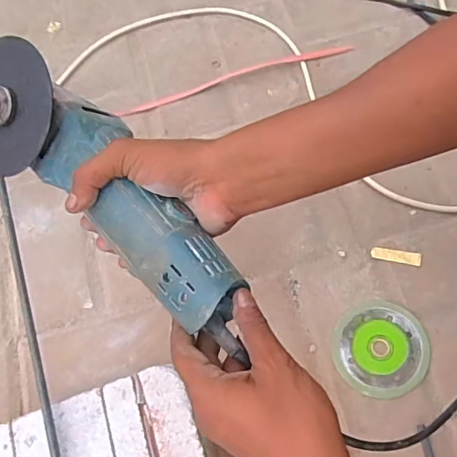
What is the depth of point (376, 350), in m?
0.544
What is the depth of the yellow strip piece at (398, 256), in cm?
58.8
